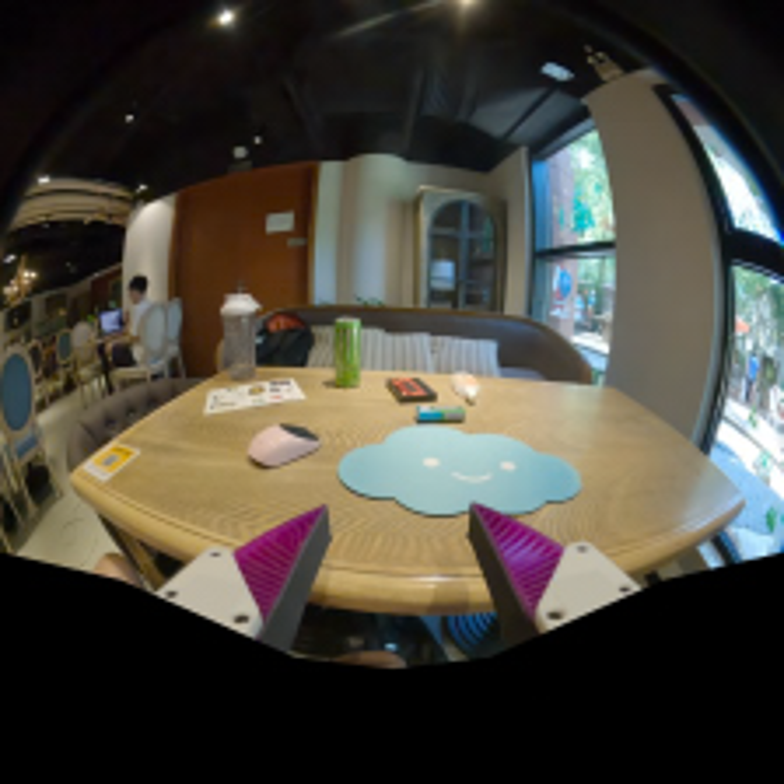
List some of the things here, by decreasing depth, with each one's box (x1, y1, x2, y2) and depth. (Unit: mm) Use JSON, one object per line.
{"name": "white chair", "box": [164, 298, 186, 378], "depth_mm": 2862}
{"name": "white chair", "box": [112, 304, 168, 388], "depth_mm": 2116}
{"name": "striped cushion", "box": [308, 326, 385, 371], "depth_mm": 1566}
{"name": "black backpack", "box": [256, 326, 315, 368], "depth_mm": 1548}
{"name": "striped cushion", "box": [430, 336, 500, 378], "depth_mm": 1521}
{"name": "striped cushion", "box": [382, 332, 434, 374], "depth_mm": 1518}
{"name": "clear plastic bottle", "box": [220, 294, 262, 382], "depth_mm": 665}
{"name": "white paper sheet", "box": [203, 378, 304, 416], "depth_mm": 663}
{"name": "green can", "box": [332, 318, 360, 388], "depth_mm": 652}
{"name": "pink computer mouse", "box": [248, 424, 318, 469], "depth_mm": 385}
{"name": "blue cloud-shaped mat", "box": [340, 427, 581, 514], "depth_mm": 383}

